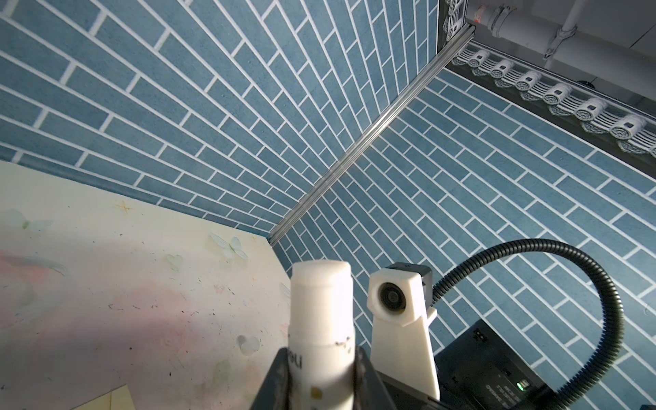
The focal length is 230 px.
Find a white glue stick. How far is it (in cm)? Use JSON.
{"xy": [322, 330], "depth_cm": 7.4}
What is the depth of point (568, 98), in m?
0.595
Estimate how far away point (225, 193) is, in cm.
63.6
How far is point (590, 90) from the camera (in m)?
0.579
